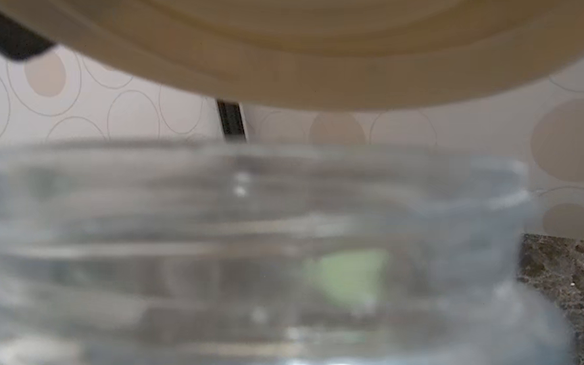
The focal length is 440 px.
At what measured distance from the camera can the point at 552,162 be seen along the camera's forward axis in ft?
2.166

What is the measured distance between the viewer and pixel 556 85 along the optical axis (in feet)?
2.048

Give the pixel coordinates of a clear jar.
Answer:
(242, 351)

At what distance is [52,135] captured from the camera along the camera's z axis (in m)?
0.588

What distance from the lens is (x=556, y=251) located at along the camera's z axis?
594 mm

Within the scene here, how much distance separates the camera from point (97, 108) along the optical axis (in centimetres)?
64.8

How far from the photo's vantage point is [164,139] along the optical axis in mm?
767
